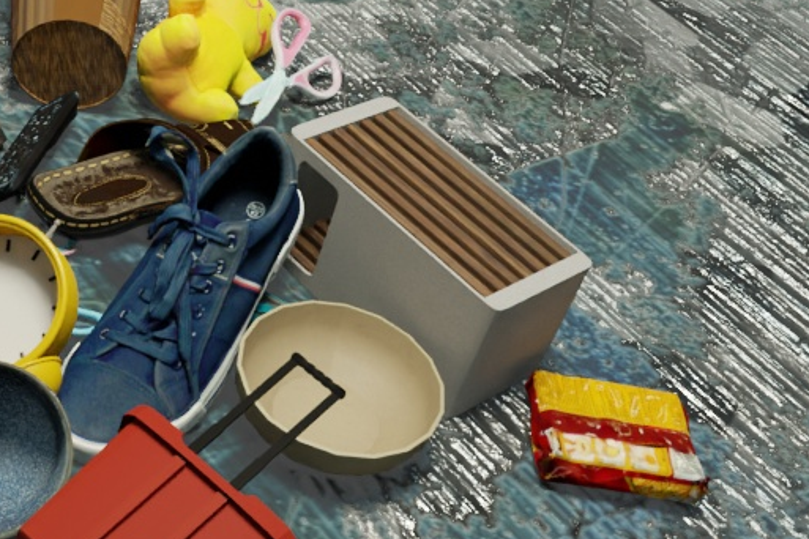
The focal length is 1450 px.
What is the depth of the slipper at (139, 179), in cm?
118.5
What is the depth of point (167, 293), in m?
0.97
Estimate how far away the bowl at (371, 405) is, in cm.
104.3
